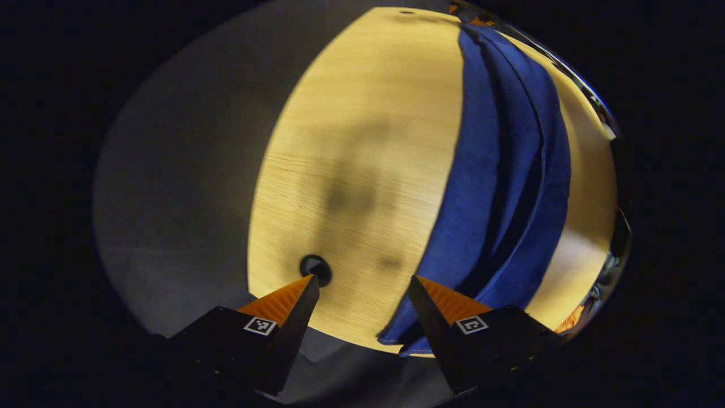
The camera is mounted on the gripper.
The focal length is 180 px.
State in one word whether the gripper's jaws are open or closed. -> Open
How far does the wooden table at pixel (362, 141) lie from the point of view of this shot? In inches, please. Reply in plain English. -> Somewhere near 6.9 inches.
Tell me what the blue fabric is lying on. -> The light wooden table
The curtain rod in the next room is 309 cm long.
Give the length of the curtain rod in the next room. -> The curtain rod in the next room is 309 cm long.
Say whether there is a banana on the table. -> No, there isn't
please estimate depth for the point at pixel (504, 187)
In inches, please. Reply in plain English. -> 5.2 inches from the camera.
